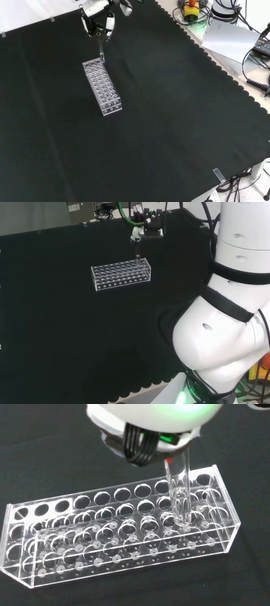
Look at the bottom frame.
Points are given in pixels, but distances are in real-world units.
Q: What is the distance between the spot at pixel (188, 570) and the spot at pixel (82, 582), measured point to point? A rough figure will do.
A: 13 cm
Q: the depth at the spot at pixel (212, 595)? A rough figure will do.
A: 29 cm
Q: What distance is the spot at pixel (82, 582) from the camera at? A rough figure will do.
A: 32 cm
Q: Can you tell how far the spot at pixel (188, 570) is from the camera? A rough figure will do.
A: 31 cm
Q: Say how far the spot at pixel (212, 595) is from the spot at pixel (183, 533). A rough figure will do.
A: 8 cm
